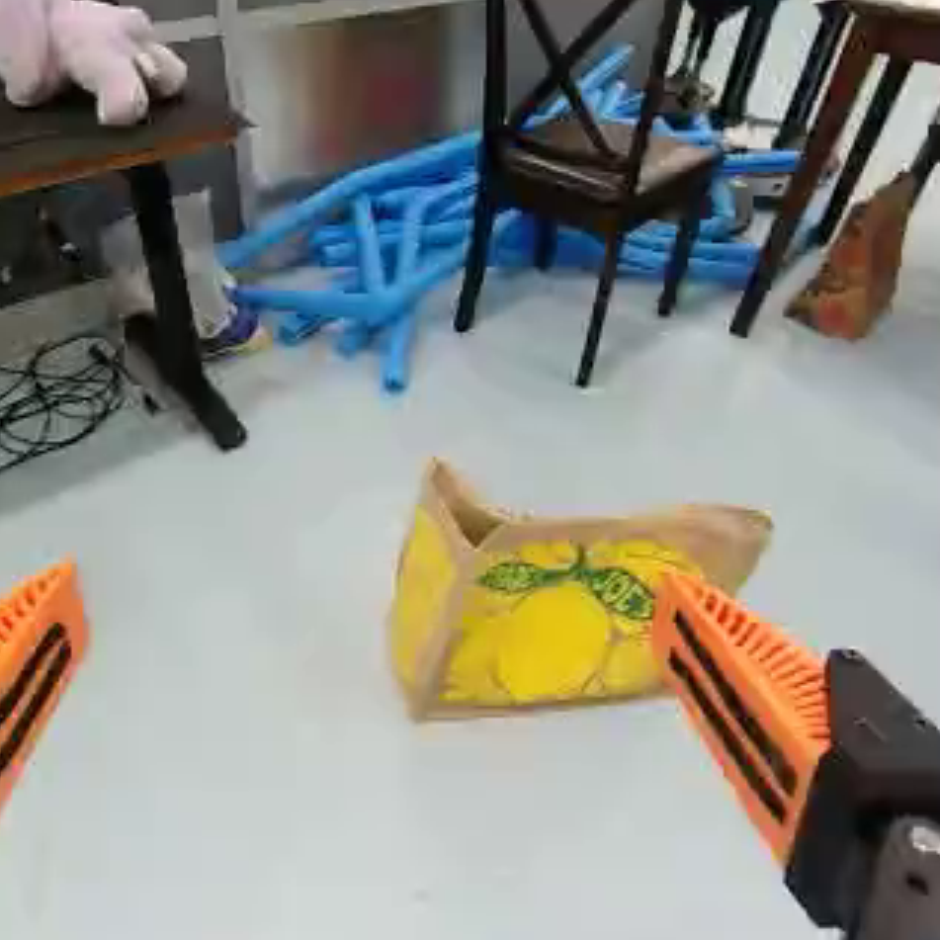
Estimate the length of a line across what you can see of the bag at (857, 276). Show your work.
True span ≈ 44.2 cm
Endpoints: (821, 333), (916, 186)
Span in the image = √((916 − 821)² + (333 − 186)²) = 175 px
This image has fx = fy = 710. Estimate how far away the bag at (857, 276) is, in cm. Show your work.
Depth = focal length × true span / span in the image = 710 × 44.2 / 175 = 179.3 cm
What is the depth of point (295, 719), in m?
1.050
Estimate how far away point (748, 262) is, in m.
2.017
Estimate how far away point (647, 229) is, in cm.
204.3
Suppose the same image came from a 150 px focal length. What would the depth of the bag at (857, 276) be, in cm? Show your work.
Depth = focal length × true span / span in the image = 150 × 44.2 / 175 = 37.9 cm
